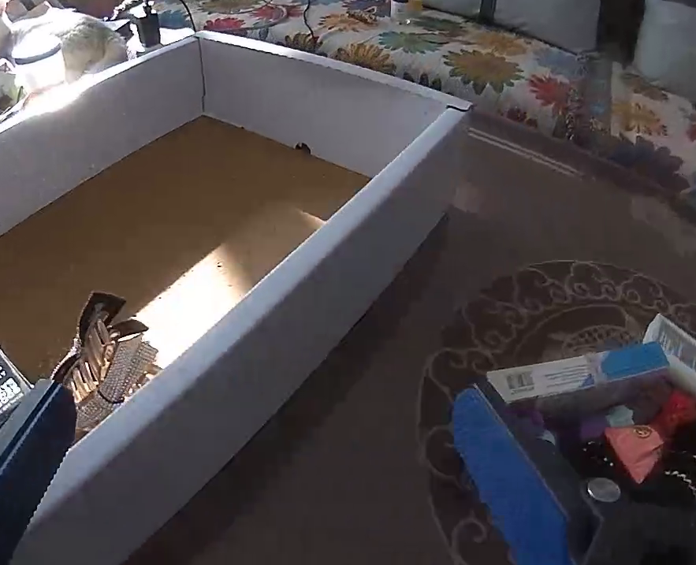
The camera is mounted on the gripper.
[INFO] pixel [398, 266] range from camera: 367 millimeters
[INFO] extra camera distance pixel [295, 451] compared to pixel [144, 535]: 55 millimeters
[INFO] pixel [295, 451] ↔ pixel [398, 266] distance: 162 millimeters
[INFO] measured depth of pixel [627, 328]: 350 millimeters
